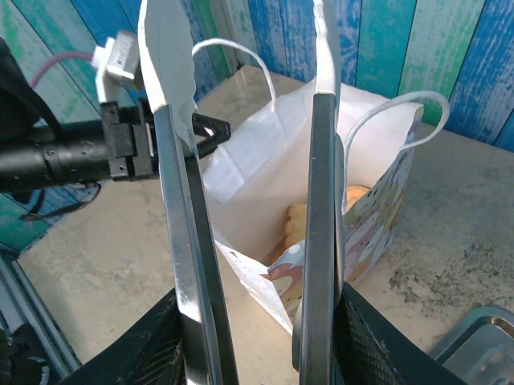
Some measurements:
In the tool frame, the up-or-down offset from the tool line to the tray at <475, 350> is 0.281 m down.
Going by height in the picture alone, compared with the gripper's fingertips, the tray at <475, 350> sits lower.
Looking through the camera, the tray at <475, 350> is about 0.385 m away.
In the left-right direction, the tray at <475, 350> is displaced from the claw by 0.266 m to the right.
